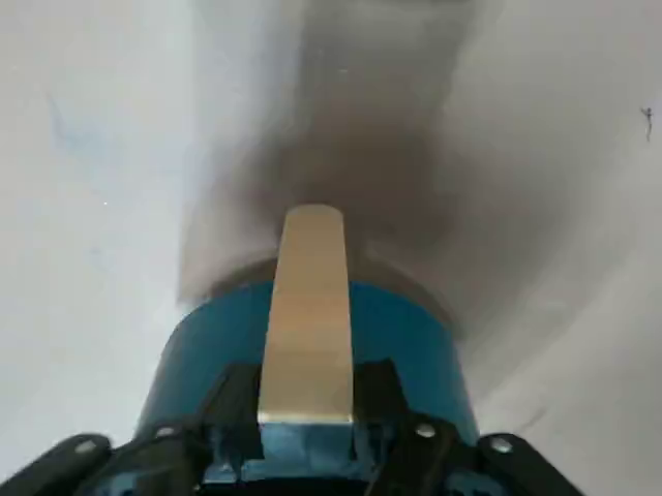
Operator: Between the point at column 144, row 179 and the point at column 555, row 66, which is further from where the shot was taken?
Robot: the point at column 144, row 179
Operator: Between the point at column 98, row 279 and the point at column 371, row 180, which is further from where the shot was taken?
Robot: the point at column 98, row 279
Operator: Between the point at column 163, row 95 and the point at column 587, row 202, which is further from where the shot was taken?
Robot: the point at column 587, row 202
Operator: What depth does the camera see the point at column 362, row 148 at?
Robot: about 8.6 inches
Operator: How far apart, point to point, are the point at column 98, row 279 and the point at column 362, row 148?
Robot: about 7.9 inches
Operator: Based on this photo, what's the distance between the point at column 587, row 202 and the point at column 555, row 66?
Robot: about 3.5 inches
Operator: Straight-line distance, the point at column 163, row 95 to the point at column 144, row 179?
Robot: about 2.0 inches
